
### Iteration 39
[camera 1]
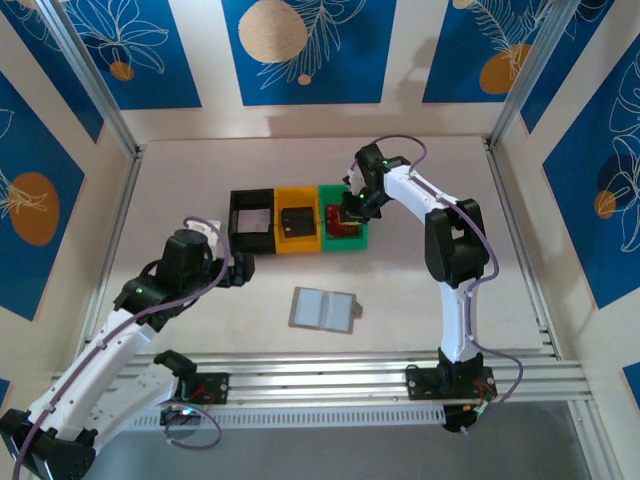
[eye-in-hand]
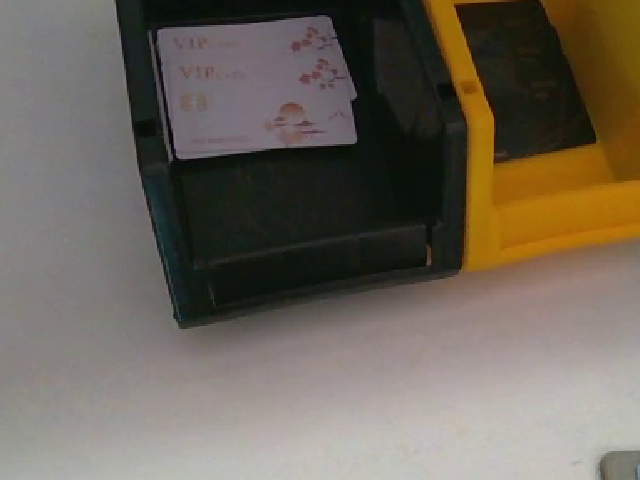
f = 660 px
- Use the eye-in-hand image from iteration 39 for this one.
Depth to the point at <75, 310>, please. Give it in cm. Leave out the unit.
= 28.7

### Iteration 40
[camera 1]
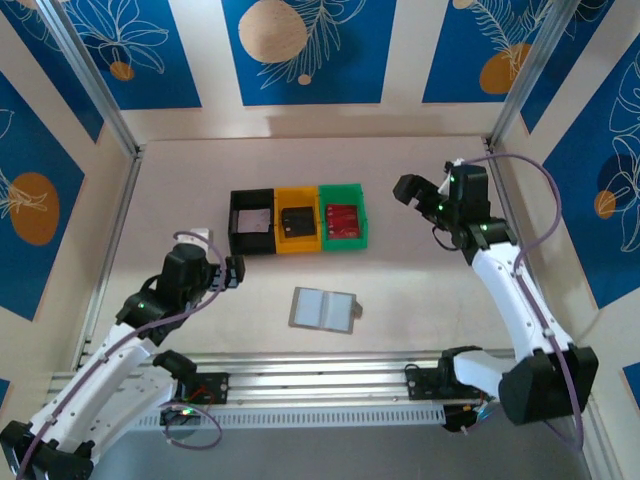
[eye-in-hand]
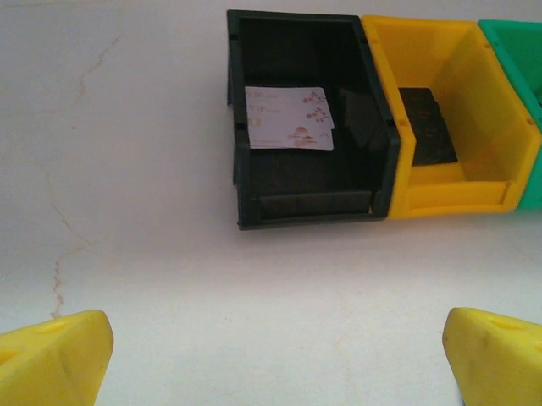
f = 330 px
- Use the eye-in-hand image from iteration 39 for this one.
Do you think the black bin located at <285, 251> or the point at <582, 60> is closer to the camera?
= black bin located at <285, 251>
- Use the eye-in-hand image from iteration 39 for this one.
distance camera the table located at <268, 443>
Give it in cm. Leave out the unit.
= 27.0

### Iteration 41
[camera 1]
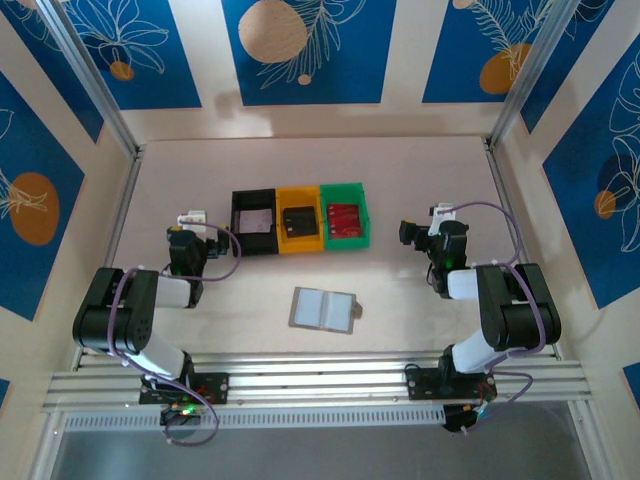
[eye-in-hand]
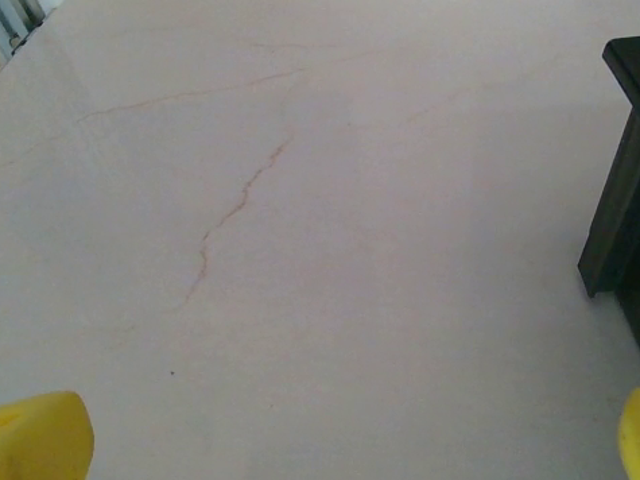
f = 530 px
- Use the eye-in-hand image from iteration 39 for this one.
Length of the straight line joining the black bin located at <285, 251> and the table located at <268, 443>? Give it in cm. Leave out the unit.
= 8.1
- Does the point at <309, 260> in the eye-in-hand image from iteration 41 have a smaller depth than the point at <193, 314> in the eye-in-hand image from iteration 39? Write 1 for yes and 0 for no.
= 1
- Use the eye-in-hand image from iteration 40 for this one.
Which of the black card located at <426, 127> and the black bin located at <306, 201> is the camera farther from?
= black card
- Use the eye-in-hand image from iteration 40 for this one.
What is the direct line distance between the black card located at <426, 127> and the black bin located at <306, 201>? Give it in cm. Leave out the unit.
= 18.0
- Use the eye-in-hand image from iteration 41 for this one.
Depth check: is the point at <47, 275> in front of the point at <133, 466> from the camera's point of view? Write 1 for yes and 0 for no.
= 0
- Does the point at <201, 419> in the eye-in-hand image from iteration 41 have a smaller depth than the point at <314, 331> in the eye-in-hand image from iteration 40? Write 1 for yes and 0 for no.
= 1
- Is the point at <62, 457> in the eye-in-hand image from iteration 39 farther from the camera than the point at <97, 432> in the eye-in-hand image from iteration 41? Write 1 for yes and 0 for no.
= 1
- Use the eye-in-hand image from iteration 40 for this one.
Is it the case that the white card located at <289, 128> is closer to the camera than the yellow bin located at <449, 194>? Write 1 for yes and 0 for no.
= 0
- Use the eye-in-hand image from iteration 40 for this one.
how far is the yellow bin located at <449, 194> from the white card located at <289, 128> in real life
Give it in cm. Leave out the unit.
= 15.1
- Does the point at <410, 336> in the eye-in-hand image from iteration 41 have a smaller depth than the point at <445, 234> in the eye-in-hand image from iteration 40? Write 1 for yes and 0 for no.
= 1
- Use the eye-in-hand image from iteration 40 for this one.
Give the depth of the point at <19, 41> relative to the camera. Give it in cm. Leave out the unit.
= 34.1
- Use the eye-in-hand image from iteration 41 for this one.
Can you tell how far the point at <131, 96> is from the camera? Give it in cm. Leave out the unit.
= 31.3
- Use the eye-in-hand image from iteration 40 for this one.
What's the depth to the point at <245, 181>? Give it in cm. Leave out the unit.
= 23.4
